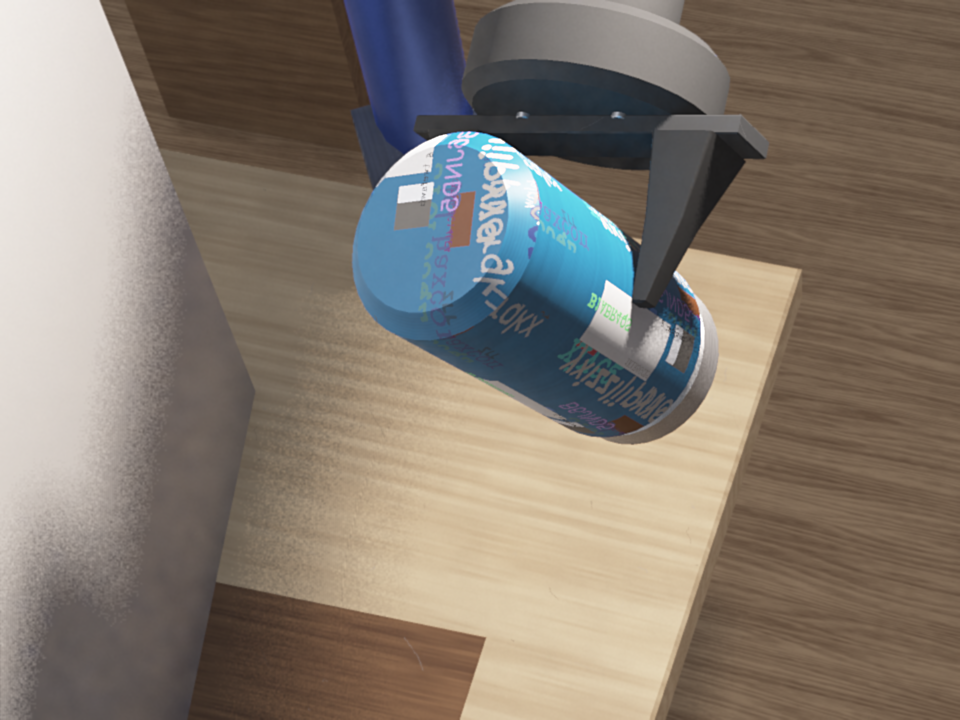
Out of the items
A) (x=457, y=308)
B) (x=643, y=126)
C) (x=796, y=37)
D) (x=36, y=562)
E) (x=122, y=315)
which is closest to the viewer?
(x=457, y=308)

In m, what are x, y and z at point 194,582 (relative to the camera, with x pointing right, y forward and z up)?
(-0.139, 0.927, -0.108)

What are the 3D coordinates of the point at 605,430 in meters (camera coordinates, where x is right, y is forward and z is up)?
(0.039, 0.592, -0.022)

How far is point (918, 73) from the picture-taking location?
2355 millimetres

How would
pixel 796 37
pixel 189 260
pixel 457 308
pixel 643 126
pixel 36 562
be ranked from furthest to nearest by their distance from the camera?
pixel 796 37 > pixel 189 260 > pixel 36 562 > pixel 643 126 > pixel 457 308

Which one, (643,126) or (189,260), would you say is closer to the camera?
(643,126)

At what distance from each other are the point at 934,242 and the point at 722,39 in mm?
421

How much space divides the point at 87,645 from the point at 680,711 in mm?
1189

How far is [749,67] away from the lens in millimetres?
2400

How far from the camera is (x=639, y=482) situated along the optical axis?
961 mm

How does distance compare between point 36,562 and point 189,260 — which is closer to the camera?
point 36,562

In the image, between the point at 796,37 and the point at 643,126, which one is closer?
the point at 643,126

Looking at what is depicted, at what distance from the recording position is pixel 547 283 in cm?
51.8

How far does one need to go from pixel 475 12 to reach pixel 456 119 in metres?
1.965

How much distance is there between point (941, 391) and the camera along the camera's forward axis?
81.79 inches

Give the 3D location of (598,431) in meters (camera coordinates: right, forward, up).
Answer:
(0.037, 0.594, -0.022)

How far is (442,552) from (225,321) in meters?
0.162

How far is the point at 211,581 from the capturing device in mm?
953

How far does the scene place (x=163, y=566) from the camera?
882mm

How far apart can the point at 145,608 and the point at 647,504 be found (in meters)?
0.256

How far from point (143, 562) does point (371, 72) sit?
0.828 ft

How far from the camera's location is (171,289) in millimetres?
891

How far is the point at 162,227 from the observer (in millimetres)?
879
